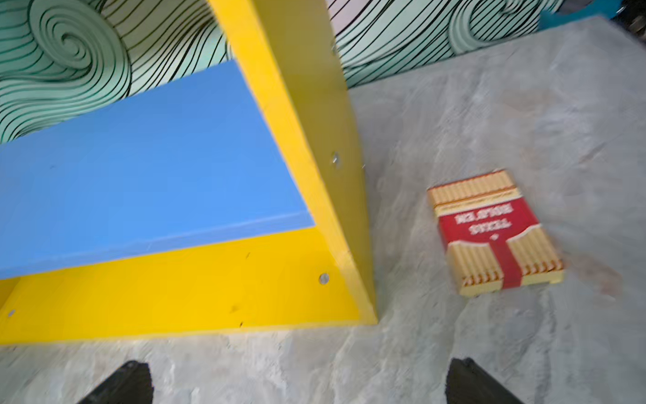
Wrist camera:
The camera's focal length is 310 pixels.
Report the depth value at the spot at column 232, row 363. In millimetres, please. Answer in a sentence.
The spot at column 232, row 363 lies at roughly 260 mm from the camera.
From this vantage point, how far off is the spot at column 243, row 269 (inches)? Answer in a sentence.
Measured from the camera, the spot at column 243, row 269 is 11.8 in away.
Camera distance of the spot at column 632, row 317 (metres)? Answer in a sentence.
The range from the camera to the spot at column 632, row 317 is 0.217 m.
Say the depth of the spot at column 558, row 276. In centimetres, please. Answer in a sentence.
Looking through the camera, the spot at column 558, row 276 is about 23.3 cm away.
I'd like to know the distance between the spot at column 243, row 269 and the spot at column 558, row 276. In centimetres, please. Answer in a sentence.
The Euclidean distance from the spot at column 243, row 269 to the spot at column 558, row 276 measures 25.1 cm.
